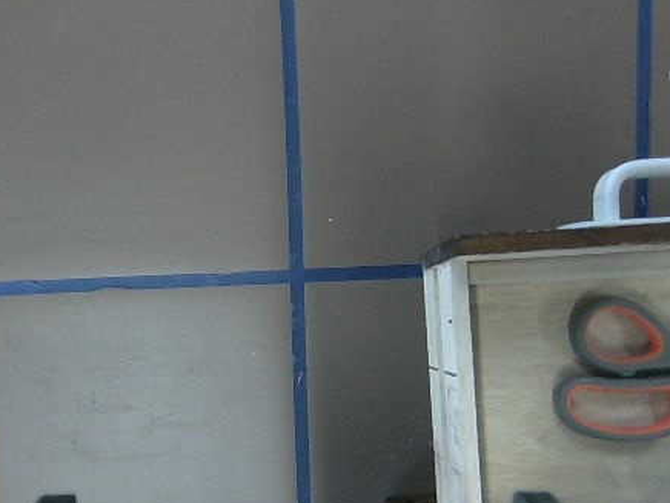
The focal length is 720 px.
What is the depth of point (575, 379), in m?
0.377
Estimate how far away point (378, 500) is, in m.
0.520
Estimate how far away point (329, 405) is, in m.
0.515
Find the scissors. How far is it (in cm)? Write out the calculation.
Position in the image: (663, 377)
Edges: (627, 439), (655, 316)
Size in the image = sqrt((655 - 627)^2 + (439 - 316)^2) = 126 px
True size ≈ 6.7 cm
Depth = focal length * true size / size in the image = 720 * 6.7 / 126 = 38.3 cm
